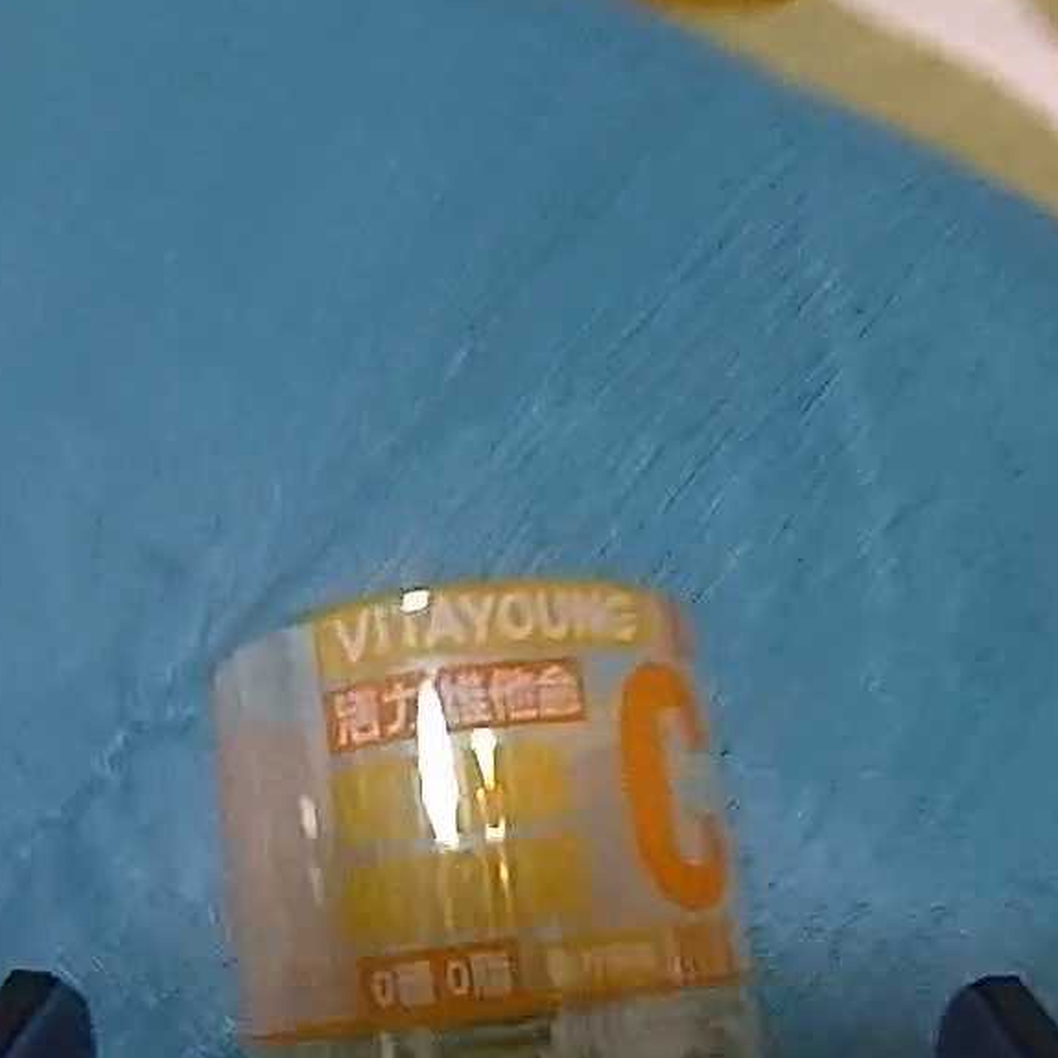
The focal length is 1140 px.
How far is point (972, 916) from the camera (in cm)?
15.1
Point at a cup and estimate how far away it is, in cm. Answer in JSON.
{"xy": [493, 988], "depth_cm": 10.1}
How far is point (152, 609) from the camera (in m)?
0.176
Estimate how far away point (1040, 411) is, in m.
0.174
